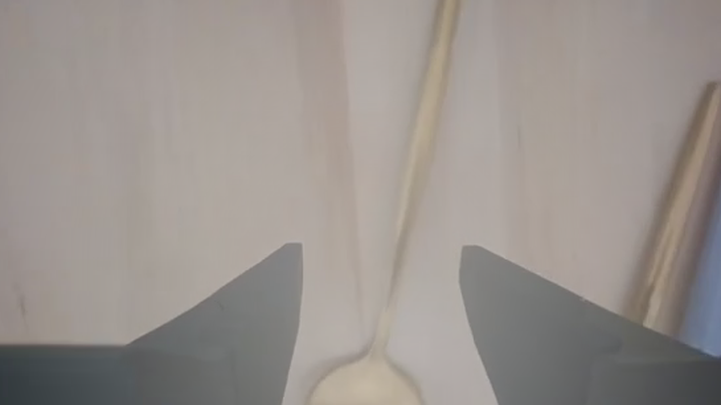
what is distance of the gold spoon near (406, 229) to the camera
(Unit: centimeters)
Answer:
Its depth is about 12.8 cm.
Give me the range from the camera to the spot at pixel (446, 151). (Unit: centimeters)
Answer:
It's 12.6 cm away.
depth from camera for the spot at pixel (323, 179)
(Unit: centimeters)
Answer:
Roughly 12.6 cm from the viewpoint.
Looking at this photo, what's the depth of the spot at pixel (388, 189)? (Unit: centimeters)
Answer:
Close to 12.7 cm.
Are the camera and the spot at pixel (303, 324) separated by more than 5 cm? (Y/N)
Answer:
Y
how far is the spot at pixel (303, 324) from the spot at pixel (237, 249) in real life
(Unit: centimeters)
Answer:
That's roughly 3.0 cm.
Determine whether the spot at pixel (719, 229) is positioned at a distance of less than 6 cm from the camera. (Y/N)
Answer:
N
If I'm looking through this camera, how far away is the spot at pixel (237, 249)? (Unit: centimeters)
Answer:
12.7 cm or so.
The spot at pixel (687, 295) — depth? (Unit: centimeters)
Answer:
About 13.4 cm.
